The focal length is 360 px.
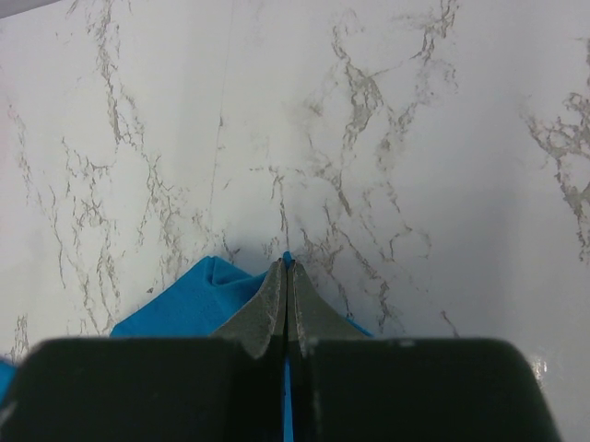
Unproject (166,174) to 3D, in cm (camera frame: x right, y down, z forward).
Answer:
(-6.8, -2.5, 19.2)

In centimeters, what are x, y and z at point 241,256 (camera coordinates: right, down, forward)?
(-2.4, 1.6, 16.8)

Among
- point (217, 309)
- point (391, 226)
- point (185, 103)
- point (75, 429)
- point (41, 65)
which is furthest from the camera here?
point (41, 65)

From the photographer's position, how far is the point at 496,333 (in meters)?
0.120

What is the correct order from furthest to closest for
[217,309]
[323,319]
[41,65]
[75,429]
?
[41,65]
[217,309]
[323,319]
[75,429]

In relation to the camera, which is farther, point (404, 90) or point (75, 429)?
point (404, 90)

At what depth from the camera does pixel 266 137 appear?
6.53 inches

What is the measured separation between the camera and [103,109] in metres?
0.220

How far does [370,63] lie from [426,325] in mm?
105

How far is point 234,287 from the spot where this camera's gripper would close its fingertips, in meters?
0.025

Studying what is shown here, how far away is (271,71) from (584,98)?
0.394 feet

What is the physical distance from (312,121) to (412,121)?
42 mm

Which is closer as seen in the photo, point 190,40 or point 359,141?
point 359,141

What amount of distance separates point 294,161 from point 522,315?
103 millimetres

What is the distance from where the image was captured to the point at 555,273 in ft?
0.375

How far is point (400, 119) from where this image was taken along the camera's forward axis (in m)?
0.139

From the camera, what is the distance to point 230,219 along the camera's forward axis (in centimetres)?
17.2

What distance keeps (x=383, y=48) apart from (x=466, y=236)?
0.081 meters

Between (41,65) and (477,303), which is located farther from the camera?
(41,65)

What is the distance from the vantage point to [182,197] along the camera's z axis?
18.6 centimetres

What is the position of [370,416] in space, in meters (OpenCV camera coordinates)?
(0.006, 0.016, 0.030)

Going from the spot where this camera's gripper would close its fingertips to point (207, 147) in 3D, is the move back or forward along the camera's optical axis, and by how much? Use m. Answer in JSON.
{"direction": "forward", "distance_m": 0.032}

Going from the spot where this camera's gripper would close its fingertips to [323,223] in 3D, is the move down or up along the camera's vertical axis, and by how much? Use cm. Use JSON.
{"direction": "up", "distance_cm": 2.0}

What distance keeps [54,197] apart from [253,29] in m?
0.170

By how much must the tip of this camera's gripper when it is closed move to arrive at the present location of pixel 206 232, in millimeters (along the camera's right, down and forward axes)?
(-41, -16, 29)

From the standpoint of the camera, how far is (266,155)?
0.165 m

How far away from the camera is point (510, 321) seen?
119 millimetres
